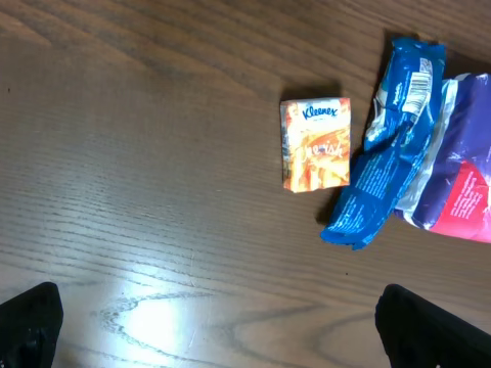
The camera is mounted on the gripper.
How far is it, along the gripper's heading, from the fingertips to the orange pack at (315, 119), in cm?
~18.5 centimeters

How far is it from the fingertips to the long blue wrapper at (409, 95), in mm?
~257 millimeters

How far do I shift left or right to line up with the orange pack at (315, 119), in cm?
7.7 centimeters right

